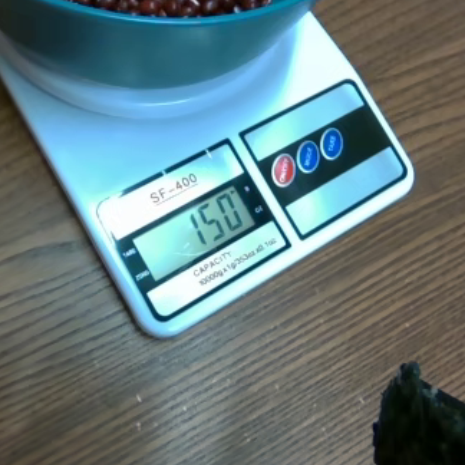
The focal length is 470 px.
**Question:** Is the bowl seen at (137, 45) left or right of the gripper, and by how much? Answer in a sentence.
**Answer:** Laterally, the bowl seen at (137, 45) lies away from the gripper tips by 0.3 in left.

**Question:** How far should I advance the hand so its fingertips are level with the scale seen at (83, 160)? Answer in a sentence.
**Answer:** The approach depth from the fingertips to the scale seen at (83, 160) is about 4.8 in.

**Question:** What's the along-axis gap between the gripper tips and the bowl seen at (137, 45)? Answer in a sentence.
**Answer:** The fingertips would come level with the bowl seen at (137, 45) after a forward move of 3.0 in.

**Question:** Which way should the end effector shift to line up with the scale seen at (83, 160), left or right? Tell me briefly.
**Answer:** The scale seen at (83, 160) lies to the gripper's left.

